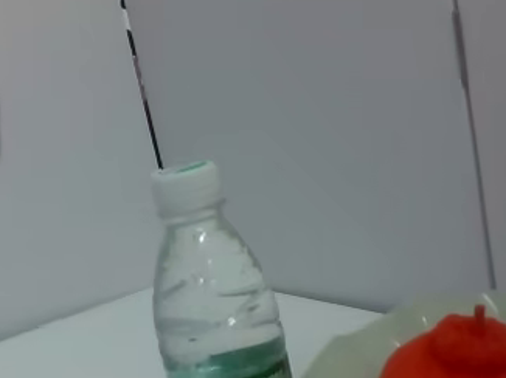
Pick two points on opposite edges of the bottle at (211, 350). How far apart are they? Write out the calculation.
Real size ≈ 5.7 cm
Edges: (164, 361), (282, 335)
Size in pixels = sqrt((282 - 164)^2 + (361 - 335)^2) = 121 px
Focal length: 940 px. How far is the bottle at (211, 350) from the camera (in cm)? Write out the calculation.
Depth = focal length * real size / size in pixels = 940 * 5.7 / 121 = 44.3 cm
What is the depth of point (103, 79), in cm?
91.8
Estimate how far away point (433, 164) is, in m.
0.635
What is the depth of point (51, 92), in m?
0.897
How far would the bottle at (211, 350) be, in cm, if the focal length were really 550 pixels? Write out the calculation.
Depth = focal length * real size / size in pixels = 550 * 5.7 / 121 = 25.9 cm
